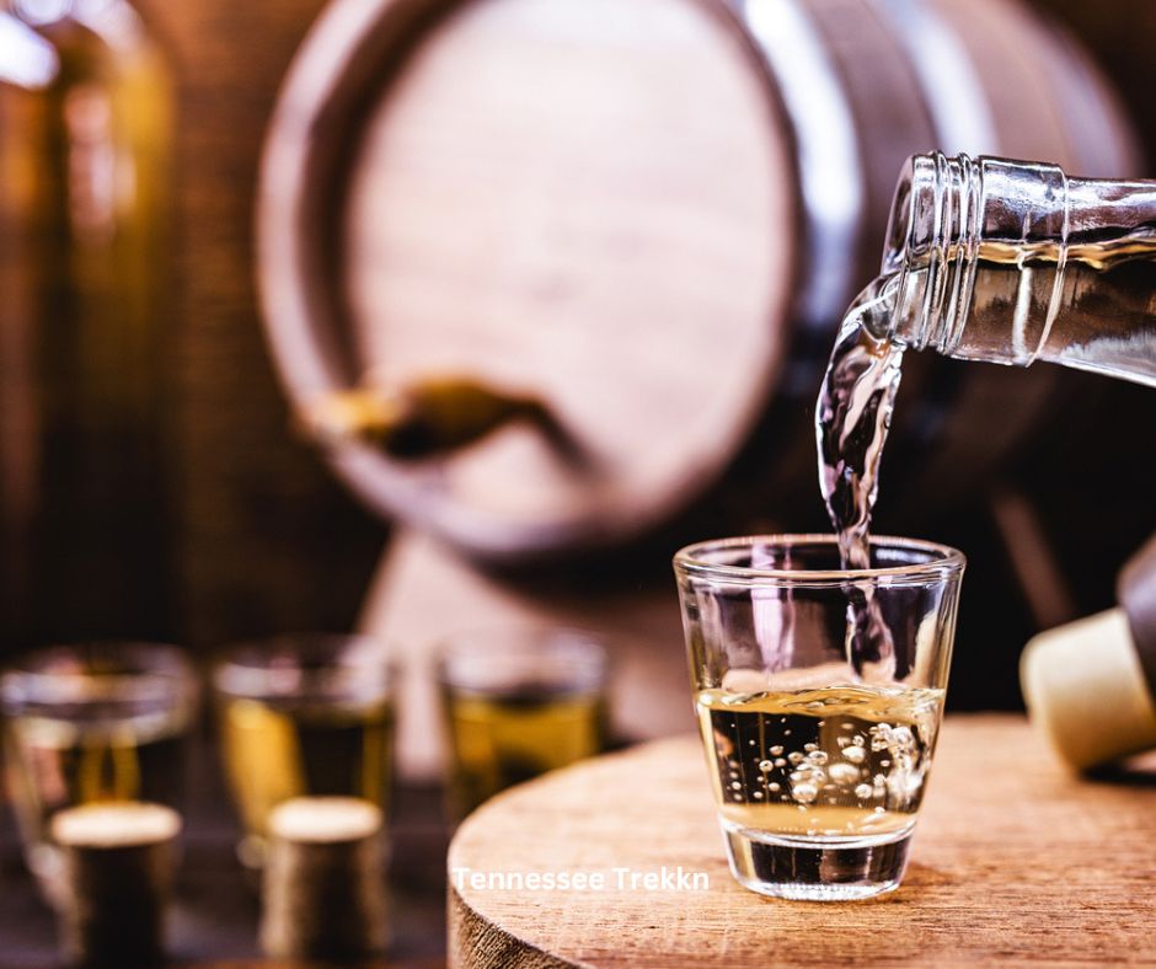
Input: Please report the distance between the lens and the cork stopper at (325, 881). (Unit: centimeters)
Output: 57.7
Input: Estimate the camera's range to the spot at (367, 701). (Unit: centimeters)
Output: 63.6
Input: quick q: the shot glass at (819, 702) under 20cm from the cam? Yes or no?
Output: No
Input: Tell me which of the spot at (5, 824) and the amber liquid at (820, 759) is more distant from the lens.
Output: spot at (5, 824)
Input: Give me the direct distance from the cork stopper at (325, 881) to the amber liquid at (820, 759). (Unit: centimeters)
Output: 20.3
Input: Does the pouring liquid stream sit beyond the 20cm mark from the camera? Yes or no?
Output: Yes
